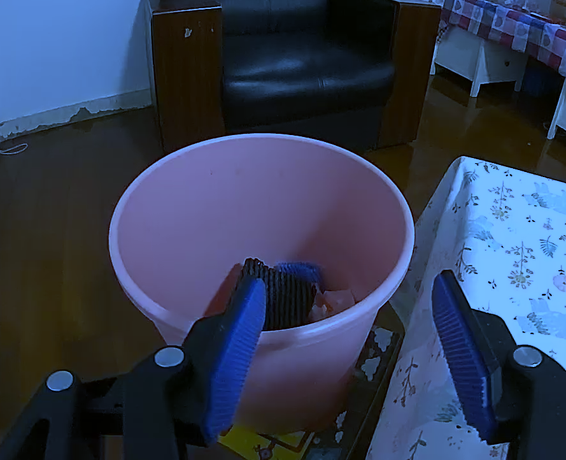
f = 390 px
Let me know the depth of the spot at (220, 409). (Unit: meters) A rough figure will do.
From the viewpoint of this photo, the spot at (220, 409) is 0.08m away.

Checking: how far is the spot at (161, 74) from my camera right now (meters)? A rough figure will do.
From where the picture was taken, the spot at (161, 74) is about 0.90m away.

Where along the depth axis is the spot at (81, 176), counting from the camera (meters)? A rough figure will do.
In this image, the depth of the spot at (81, 176) is roughly 1.22m.

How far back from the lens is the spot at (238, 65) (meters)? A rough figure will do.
In this image, the depth of the spot at (238, 65) is roughly 1.04m.

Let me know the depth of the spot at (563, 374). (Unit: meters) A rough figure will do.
Measured from the camera, the spot at (563, 374) is 0.07m away.

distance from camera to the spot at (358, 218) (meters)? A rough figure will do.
Looking through the camera, the spot at (358, 218) is about 0.35m away.

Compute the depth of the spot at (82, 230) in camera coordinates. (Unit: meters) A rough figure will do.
The spot at (82, 230) is at a depth of 1.02m.

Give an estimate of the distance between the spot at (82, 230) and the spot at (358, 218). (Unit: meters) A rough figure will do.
The Euclidean distance from the spot at (82, 230) to the spot at (358, 218) measures 0.93m.

